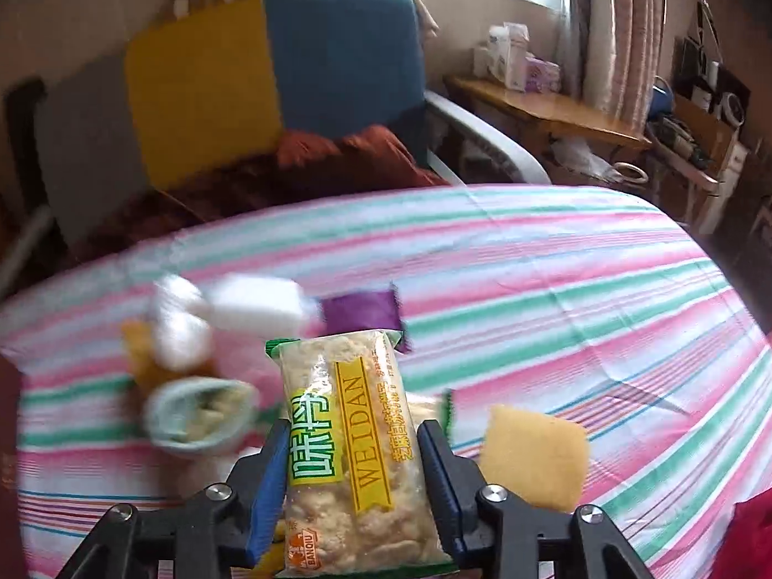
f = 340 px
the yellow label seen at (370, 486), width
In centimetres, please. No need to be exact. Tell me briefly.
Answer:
Somewhere near 1 cm.
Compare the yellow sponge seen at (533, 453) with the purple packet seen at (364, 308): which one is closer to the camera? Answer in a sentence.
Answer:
The nearer one is the yellow sponge.
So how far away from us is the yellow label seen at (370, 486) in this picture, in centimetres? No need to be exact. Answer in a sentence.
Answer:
Its depth is about 10 cm.
